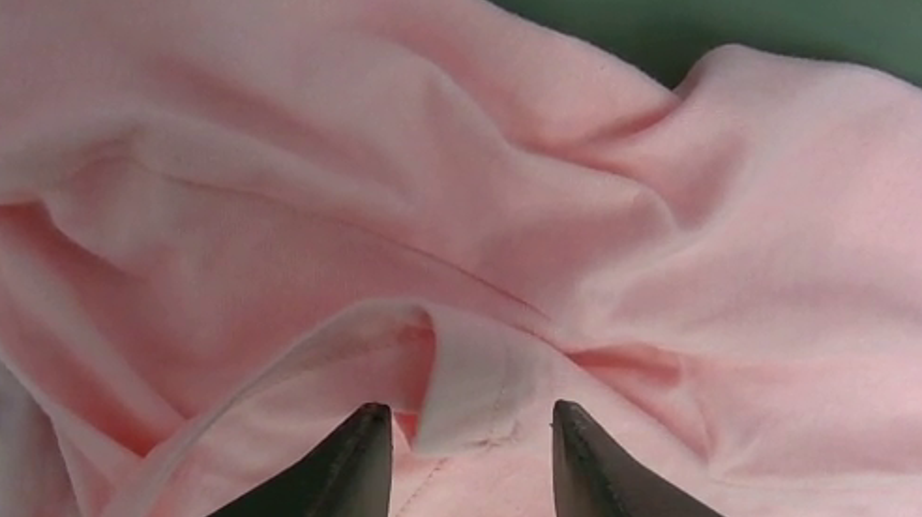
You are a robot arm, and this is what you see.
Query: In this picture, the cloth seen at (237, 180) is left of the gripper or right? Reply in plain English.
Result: To line up with the cloth seen at (237, 180), the gripper must shift left.
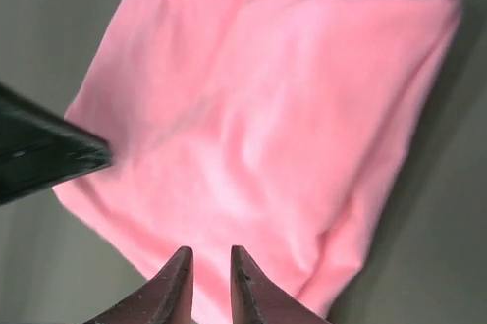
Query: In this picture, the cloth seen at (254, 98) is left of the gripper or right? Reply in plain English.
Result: To line up with the cloth seen at (254, 98), the gripper must shift right.
